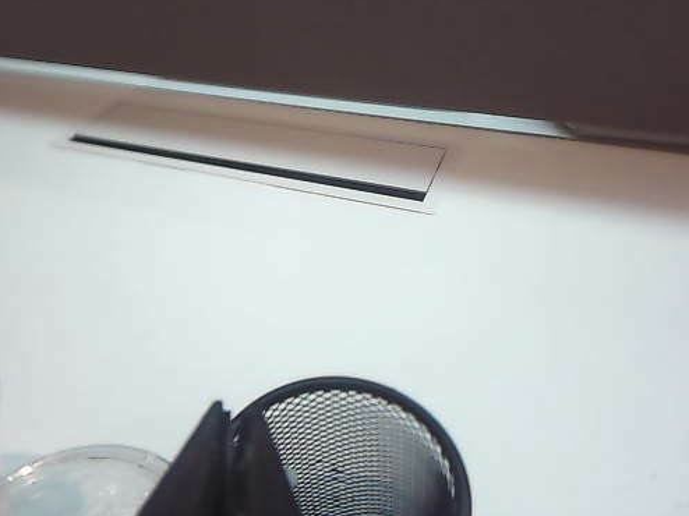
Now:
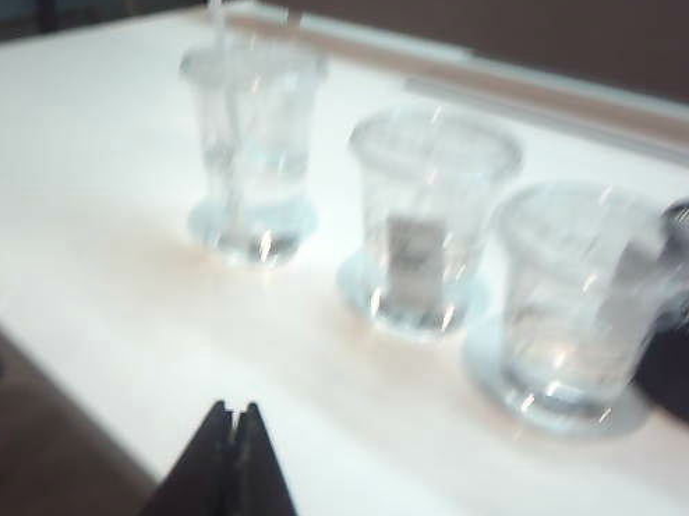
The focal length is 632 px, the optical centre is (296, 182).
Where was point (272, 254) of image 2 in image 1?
out of view
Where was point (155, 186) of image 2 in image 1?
out of view
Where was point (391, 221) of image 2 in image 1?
out of view
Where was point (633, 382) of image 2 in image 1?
out of view
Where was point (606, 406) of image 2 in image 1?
out of view
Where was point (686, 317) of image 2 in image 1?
out of view
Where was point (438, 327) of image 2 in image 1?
out of view
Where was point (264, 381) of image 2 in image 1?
out of view
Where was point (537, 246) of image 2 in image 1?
out of view
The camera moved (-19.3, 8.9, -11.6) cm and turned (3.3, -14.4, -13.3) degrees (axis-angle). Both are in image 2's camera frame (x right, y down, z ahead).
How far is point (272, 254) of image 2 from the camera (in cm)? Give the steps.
Match in image 1: out of view, so can't triangulate
Depth: about 45.2 cm
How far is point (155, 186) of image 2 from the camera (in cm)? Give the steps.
Match in image 1: out of view, so can't triangulate
Depth: about 55.9 cm
